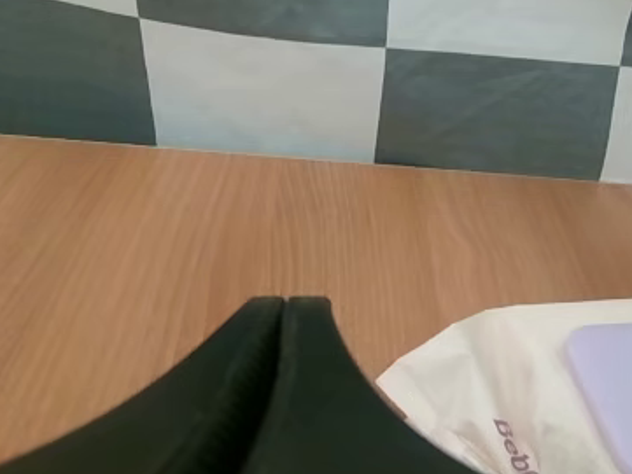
point column 629, row 380/point column 492, row 56 closer to camera ... Point column 629, row 380.
d(point column 284, row 196, point column 629, row 380) ... 269 mm.
depth at point column 463, row 186 ... 454 mm.
sensor-to-point column 104, row 84 distance ... 452 mm.
distance camera to point column 245, row 151 ... 463 mm.
